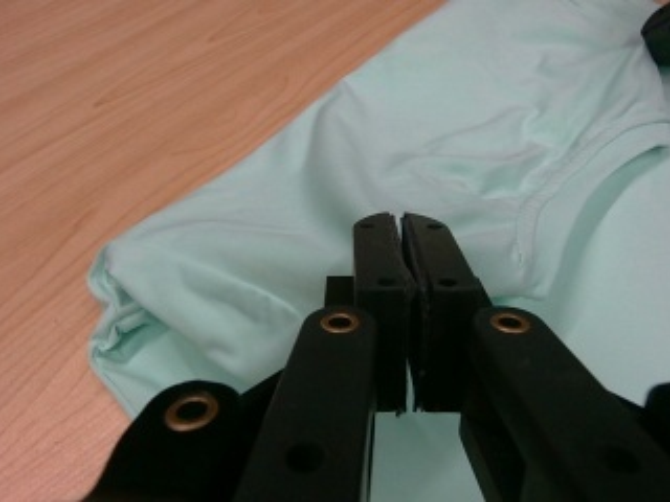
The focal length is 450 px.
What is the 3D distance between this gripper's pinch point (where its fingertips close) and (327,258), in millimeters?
64

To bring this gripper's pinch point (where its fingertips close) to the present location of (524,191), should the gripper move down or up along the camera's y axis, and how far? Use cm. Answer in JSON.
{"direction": "up", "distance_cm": 3.2}

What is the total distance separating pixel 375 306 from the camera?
0.276 feet

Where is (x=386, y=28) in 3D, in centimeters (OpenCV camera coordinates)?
(3.1, -13.4, 26.9)

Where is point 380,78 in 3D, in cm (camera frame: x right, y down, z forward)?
(2.4, -9.0, 23.4)

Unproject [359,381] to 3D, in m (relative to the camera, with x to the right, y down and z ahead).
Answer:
(0.003, 0.018, 0.063)

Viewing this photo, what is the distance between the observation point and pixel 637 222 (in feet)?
0.601

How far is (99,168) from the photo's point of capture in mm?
218

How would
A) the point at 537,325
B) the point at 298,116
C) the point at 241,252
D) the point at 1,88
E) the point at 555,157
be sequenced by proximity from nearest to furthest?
the point at 537,325
the point at 241,252
the point at 555,157
the point at 298,116
the point at 1,88

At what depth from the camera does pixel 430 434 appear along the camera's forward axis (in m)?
0.145

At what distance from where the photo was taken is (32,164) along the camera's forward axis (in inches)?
8.75

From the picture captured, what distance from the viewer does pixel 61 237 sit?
19.7 cm

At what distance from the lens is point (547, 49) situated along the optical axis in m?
0.243

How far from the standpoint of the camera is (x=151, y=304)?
17.0 cm

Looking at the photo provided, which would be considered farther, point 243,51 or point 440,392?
point 243,51

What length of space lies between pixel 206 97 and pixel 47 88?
8.9 centimetres

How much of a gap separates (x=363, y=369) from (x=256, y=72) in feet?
0.737

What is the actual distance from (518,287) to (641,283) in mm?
49

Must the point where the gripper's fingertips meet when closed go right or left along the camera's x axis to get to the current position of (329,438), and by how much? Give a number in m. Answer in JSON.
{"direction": "left", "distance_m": 0.017}

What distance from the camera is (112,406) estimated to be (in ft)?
0.513

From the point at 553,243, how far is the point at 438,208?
48 millimetres

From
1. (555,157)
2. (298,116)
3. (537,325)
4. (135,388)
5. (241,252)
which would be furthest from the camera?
(298,116)

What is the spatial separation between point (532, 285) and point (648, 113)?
0.391 feet

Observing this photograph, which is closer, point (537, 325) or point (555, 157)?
point (537, 325)

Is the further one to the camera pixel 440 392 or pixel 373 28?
pixel 373 28

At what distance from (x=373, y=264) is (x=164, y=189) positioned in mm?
147

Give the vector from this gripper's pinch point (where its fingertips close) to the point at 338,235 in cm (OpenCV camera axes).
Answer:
(-1.5, -1.3, 6.9)
